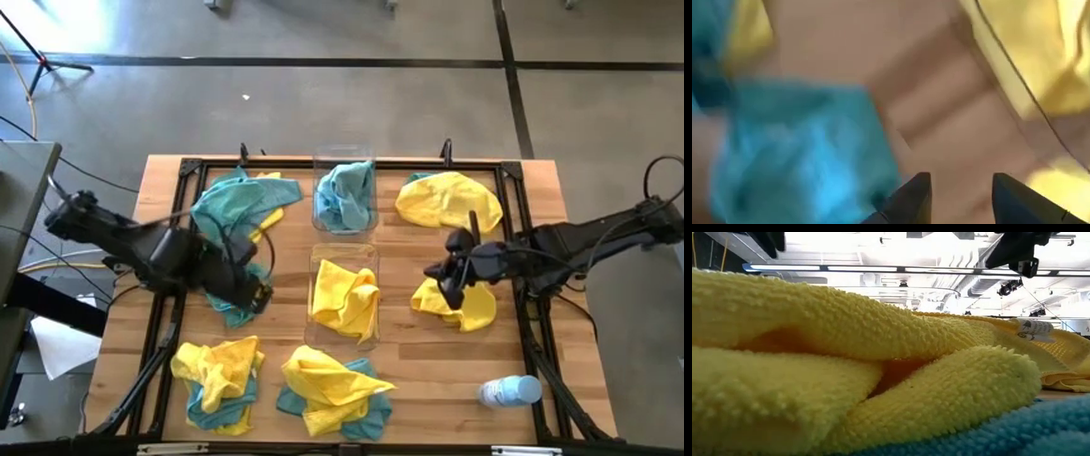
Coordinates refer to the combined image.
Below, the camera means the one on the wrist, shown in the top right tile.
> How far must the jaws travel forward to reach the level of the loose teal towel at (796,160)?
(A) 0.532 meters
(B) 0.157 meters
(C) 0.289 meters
(B) 0.157 meters
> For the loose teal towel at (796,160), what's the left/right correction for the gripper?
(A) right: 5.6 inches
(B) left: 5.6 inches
(B) left: 5.6 inches
